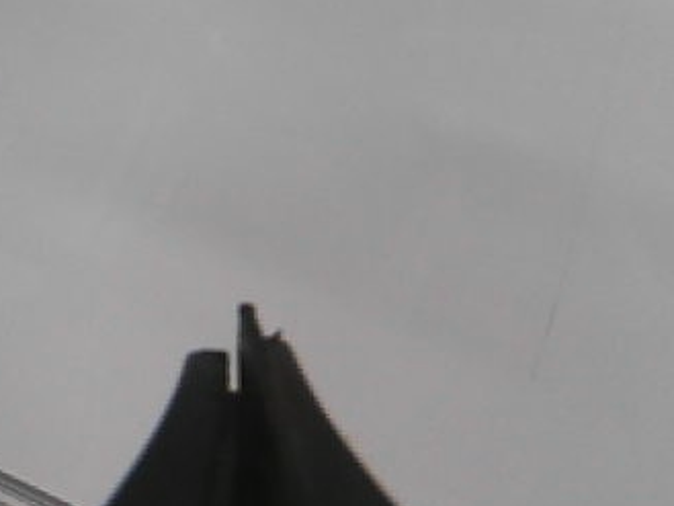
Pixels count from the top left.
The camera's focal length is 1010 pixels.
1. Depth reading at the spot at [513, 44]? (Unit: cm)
33.0 centimeters.
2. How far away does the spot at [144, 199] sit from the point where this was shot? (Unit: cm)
36.8 centimeters.
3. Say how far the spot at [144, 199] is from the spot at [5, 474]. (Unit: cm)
13.5 centimeters.
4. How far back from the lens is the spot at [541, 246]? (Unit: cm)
34.7 centimeters.
